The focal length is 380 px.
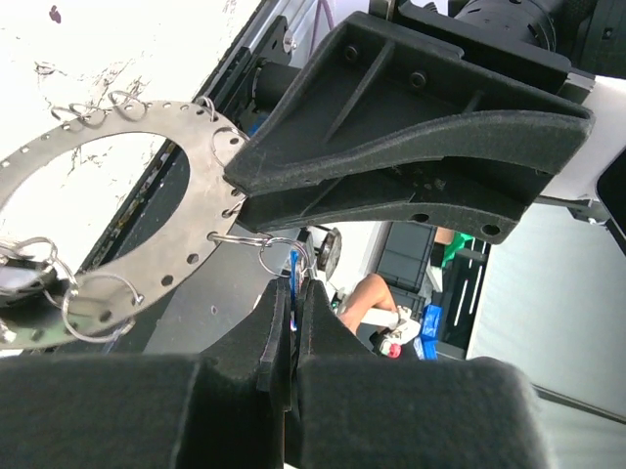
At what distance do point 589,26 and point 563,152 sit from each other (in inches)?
3.49

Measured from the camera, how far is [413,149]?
13.1cm

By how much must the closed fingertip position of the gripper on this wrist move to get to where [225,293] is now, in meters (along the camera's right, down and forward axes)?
(-0.140, 0.069, 0.471)

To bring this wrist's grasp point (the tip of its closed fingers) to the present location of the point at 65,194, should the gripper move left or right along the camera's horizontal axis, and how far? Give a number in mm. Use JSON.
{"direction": "left", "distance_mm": 179}

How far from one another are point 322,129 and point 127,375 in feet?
0.388

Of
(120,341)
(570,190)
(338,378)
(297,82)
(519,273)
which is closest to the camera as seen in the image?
(338,378)

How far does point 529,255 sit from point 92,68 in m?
3.173

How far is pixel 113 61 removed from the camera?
11.22 inches

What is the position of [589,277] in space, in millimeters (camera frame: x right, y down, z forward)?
(1995, 283, 2770)

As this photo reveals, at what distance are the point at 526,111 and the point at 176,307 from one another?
0.454 meters

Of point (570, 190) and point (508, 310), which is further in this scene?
point (508, 310)

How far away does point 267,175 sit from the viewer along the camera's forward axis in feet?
0.425

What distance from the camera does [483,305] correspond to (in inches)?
110.95

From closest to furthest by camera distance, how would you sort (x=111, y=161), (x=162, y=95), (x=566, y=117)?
(x=566, y=117) < (x=111, y=161) < (x=162, y=95)

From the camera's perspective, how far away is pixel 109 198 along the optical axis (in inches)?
12.72

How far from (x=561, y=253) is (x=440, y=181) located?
3.234 m

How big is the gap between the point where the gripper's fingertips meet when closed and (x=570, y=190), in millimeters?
136

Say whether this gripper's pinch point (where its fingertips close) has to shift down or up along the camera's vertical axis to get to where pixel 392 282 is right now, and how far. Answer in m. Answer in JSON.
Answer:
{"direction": "down", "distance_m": 0.263}

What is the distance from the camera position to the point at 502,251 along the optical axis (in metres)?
2.932

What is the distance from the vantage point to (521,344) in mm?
2691

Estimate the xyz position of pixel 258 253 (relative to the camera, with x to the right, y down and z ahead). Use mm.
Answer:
(-106, 26, 709)

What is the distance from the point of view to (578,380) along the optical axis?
2.567 meters

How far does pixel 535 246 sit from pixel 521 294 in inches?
15.69

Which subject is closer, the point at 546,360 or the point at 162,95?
the point at 162,95

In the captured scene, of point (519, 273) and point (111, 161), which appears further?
point (519, 273)

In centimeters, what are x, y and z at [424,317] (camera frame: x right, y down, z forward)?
(67.5, 48.8, 239.8)

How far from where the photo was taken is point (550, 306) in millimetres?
2745
